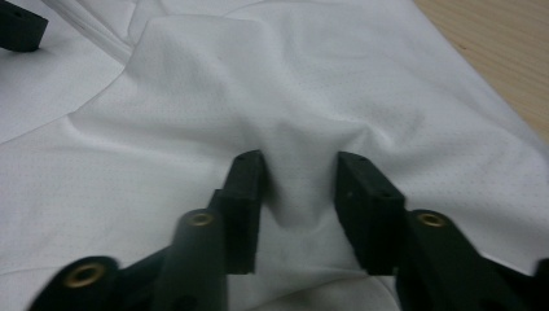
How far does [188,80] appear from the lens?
0.426ft

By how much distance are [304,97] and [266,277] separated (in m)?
0.075

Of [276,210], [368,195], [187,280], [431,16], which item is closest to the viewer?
[187,280]

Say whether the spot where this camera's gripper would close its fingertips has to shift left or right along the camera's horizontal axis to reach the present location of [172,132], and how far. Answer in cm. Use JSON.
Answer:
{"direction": "left", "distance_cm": 5.1}

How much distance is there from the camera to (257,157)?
96 millimetres

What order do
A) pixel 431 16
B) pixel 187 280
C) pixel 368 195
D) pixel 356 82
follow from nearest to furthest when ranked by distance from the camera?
pixel 187 280
pixel 368 195
pixel 356 82
pixel 431 16

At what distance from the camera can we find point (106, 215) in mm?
95

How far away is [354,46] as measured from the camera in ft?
0.531

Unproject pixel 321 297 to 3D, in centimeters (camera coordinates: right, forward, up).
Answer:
(1.5, 8.7, -4.4)

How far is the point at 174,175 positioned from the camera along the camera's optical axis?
10.6 centimetres

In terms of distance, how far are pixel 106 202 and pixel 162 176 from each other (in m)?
0.020

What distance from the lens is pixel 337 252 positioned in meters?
0.090

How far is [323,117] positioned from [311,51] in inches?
2.06

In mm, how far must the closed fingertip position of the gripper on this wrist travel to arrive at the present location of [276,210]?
21

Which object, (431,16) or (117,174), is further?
(431,16)

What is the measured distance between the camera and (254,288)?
0.284ft

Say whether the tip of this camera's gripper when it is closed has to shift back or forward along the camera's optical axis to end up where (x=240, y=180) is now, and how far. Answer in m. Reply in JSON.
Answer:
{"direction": "back", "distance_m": 0.032}

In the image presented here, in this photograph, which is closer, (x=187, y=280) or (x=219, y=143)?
(x=187, y=280)

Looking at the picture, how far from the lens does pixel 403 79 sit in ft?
0.446

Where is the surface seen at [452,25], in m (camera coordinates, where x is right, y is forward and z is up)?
(0.118, 0.185, 0.086)

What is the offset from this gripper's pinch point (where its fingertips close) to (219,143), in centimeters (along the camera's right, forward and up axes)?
(-3.1, 0.1, 1.1)

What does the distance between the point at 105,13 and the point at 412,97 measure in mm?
180

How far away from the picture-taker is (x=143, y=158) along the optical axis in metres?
0.110

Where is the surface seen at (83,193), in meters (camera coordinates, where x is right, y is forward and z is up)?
(-0.067, 0.098, -0.014)

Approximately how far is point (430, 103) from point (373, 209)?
0.079 metres

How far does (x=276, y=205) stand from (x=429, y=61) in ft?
0.434

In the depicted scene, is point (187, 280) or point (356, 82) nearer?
point (187, 280)
